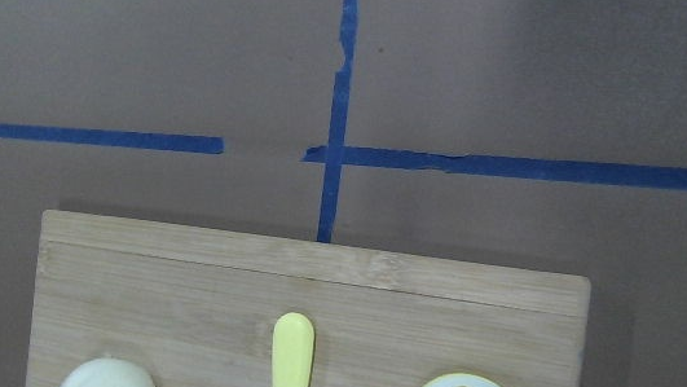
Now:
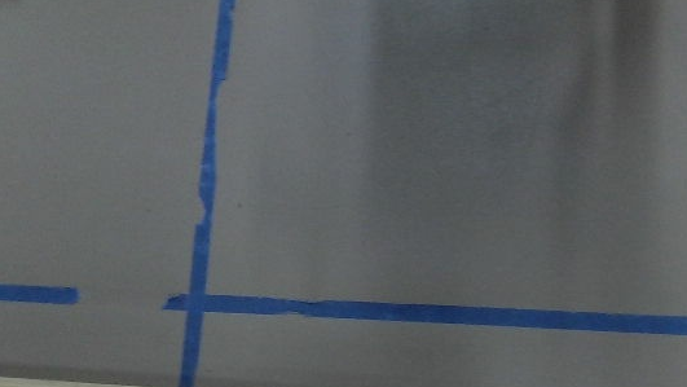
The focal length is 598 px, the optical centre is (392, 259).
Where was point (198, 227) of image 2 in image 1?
[338, 74]
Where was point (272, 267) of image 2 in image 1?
[414, 117]
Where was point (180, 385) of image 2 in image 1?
[318, 238]
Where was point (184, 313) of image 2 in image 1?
[322, 166]
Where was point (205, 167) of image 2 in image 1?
[346, 9]
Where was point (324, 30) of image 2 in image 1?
out of view
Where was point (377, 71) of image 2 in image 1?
out of view
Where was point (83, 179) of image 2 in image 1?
[227, 25]
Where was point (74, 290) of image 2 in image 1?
[219, 140]
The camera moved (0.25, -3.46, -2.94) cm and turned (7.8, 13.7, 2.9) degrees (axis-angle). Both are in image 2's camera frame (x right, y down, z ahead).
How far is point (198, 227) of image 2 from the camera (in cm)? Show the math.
Same point in image 1: (338, 74)
Lens distortion: small
Without the rotation = (338, 74) rotated by (-7.8, -13.7, -2.9) degrees = (184, 160)
Disparity in y = 160 - 227 = -67 px
Pixels from centre = 160 - 259 = -99 px
Depth = (focal length · move down - pixels from centre · move ahead) / disparity = (598 · (-3.46) - (-99) · (-2.94)) / (-67) = (-2069.08 - 291.06) / (-67) = -2360.14 / (-67) = 35.2 cm
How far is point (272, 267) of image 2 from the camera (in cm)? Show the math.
Same point in image 1: (414, 117)
Lens distortion: small
Without the rotation = (414, 117) rotated by (-7.8, -13.7, -2.9) degrees = (265, 202)
Disparity in y = 202 - 267 = -65 px
Pixels from centre = 202 - 259 = -57 px
Depth = (focal length · move down - pixels from centre · move ahead) / disparity = (598 · (-3.46) - (-57) · (-2.94)) / (-65) = (-2069.08 - 167.58) / (-65) = -2236.66 / (-65) = 34.4 cm
